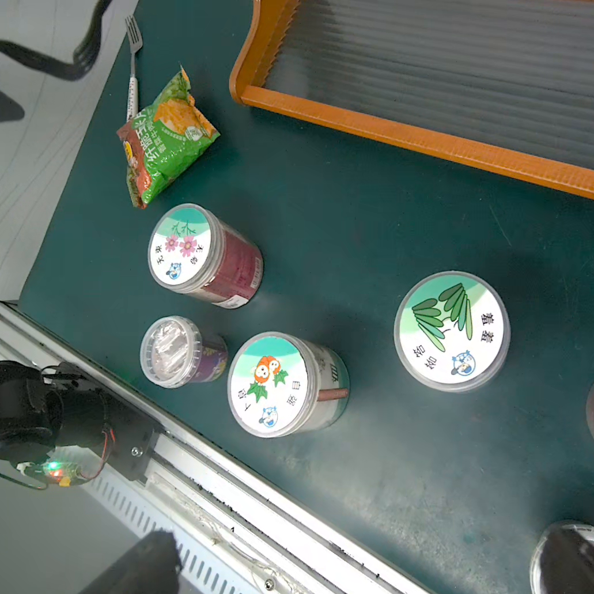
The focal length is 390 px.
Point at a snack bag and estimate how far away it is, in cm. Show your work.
Location: (166, 137)
Edges: (137, 115), (187, 167)
Size in pixels = sqrt((187 - 137)**2 + (167 - 115)**2) = 72 px
Actual size ~ 9.5 cm
Distance = focal length * actual size / size in pixels = 390 * 9.5 / 72 = 51.5 cm
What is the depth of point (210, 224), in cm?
38.2
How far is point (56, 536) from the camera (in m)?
0.496
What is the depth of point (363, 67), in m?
0.450
